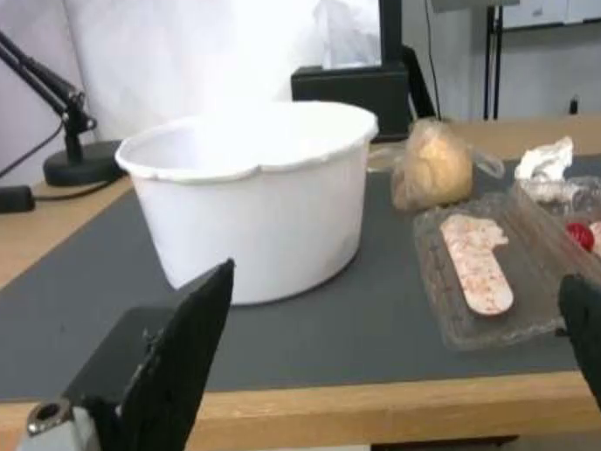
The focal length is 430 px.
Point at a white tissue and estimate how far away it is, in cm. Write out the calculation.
Pixel: (346, 13)
Edges: (319, 29), (379, 25)
Size in the image = sqrt((379 - 319)^2 + (29 - 25)^2) = 60 px
Actual size: about 10.5 cm
Distance = focal length * actual size / size in the image = 430 * 10.5 / 60 = 75.2 cm
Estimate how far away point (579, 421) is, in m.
0.27
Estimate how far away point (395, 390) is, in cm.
27.6
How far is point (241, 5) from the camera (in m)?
0.80
